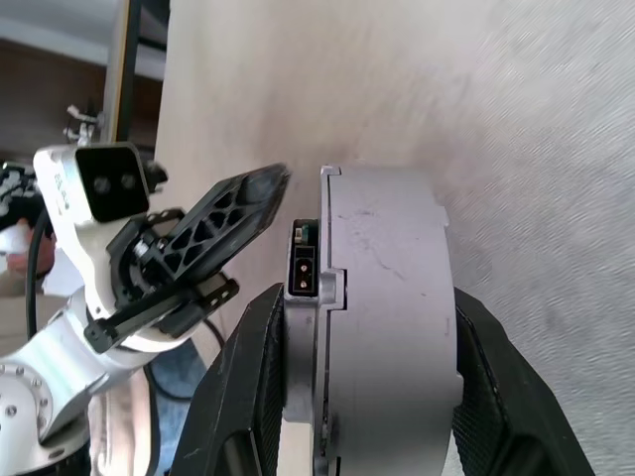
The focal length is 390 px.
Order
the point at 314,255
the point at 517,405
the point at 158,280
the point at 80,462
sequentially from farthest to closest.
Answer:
the point at 80,462 > the point at 158,280 > the point at 314,255 > the point at 517,405

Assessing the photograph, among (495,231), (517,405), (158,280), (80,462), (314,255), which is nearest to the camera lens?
(517,405)

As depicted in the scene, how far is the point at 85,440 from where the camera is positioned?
0.247m

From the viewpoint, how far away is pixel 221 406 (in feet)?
0.205

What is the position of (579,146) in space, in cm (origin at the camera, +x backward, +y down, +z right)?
(-10.9, -2.5, 7.5)

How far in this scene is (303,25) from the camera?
0.251 metres

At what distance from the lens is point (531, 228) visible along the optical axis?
118 mm

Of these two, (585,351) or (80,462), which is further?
(80,462)

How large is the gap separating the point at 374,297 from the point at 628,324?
0.072m

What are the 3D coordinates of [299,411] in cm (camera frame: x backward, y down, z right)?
(-8.5, 3.9, -0.3)

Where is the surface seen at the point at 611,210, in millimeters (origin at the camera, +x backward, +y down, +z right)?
(-101, -6, 78)

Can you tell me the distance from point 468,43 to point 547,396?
0.414 ft

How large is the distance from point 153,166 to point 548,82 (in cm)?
21.4

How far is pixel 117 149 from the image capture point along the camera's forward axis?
0.689 feet

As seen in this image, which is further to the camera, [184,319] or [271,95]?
[271,95]

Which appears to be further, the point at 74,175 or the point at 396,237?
the point at 74,175

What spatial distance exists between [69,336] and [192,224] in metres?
0.119

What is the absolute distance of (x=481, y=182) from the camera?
0.133m

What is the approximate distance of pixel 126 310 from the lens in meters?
0.159

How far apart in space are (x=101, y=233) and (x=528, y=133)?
0.187 metres

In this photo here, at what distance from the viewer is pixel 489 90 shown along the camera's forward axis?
0.134 meters

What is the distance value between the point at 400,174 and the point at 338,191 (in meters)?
0.018

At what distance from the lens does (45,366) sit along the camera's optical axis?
0.215 m
